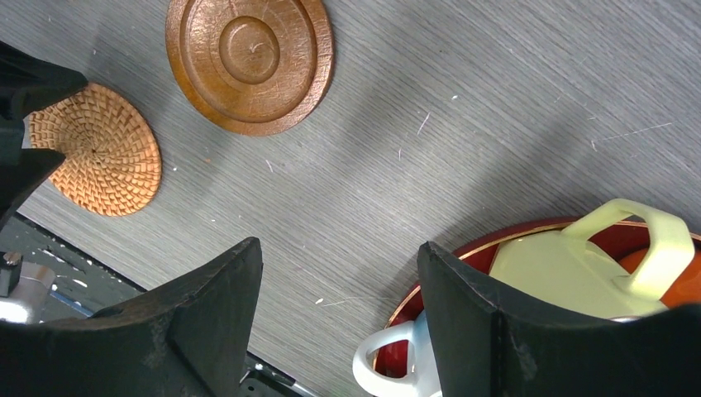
Find: distance between gripper tips and the white mug at 419,380. Use centimeters. Answer: 13.4 centimetres
Where's the woven coaster at 91,127 relative to the claw, left or right? Answer: left
The woven coaster at 91,127 — how far ahead of the fingertips along the approach axis? Use centimeters. Answer: 13.2 centimetres
